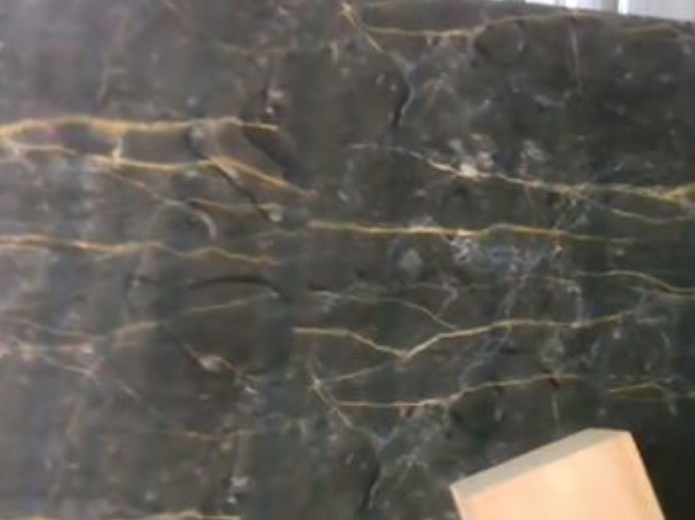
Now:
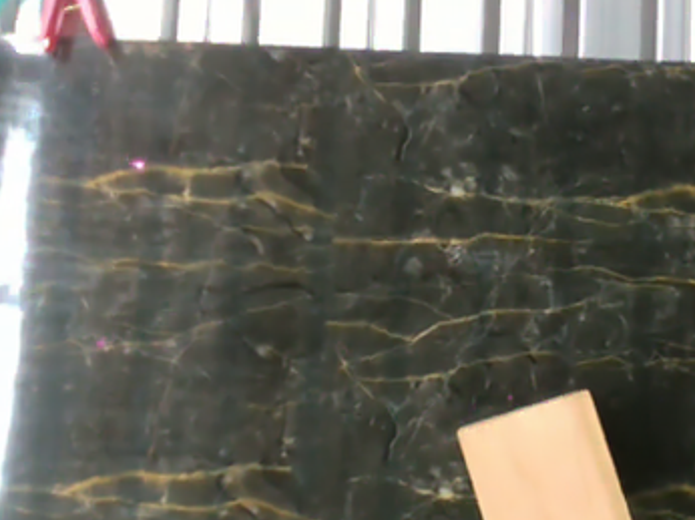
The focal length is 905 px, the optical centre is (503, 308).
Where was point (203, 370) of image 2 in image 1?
[128, 386]
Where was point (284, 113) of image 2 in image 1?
[250, 58]
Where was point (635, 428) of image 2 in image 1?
[677, 474]
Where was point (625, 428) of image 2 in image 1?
[665, 473]
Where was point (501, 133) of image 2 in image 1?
[525, 100]
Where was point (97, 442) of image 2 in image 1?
out of view
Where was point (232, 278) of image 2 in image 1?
[172, 266]
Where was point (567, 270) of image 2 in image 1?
[600, 274]
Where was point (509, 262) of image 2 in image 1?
[529, 261]
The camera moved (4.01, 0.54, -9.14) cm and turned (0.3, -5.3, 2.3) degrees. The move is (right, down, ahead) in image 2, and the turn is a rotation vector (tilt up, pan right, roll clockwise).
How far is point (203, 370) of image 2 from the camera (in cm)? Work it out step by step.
Match in image 1: (128, 386)
Lens distortion: small
With the camera's turn undone = (128, 386) rotated by (-0.3, 5.3, -2.3) degrees = (226, 401)
Disparity in y = 401 - 370 = 31 px
Pixels from centre = 401 - 308 = 93 px
Depth = (focal length * move down - pixels from centre * move ahead) / disparity = (905 * 0.54 - 93 * (-9.14)) / 31 = (488.7 - (-850.02)) / 31 = 1338.72 / 31 = 43.2 cm
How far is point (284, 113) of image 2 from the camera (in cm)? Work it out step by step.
Match in image 1: (250, 58)
Lens distortion: small
With the camera's turn undone = (250, 58) rotated by (-0.3, 5.3, -2.3) degrees = (329, 77)
Disparity in x = 329 - 284 = 45 px
Pixels from centre = 329 - 503 = -174 px
Depth = (focal length * move right - pixels from centre * move ahead) / disparity = (905 * 4.01 - (-174) * (-9.14)) / 45 = (3629.05 - 1590.36) / 45 = 2038.69 / 45 = 45.3 cm
